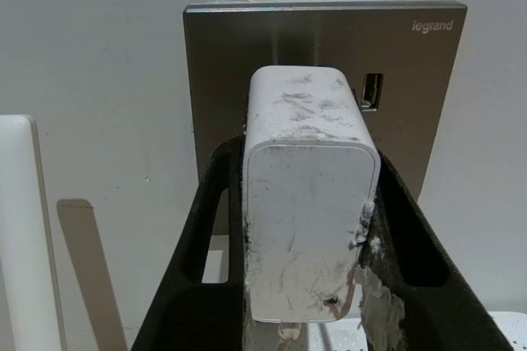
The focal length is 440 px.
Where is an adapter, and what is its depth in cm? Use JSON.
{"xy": [307, 192], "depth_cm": 10.2}
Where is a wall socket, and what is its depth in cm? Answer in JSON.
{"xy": [323, 41], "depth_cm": 14.0}
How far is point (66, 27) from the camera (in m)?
0.141
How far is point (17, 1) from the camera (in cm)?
13.6
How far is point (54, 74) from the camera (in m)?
0.149
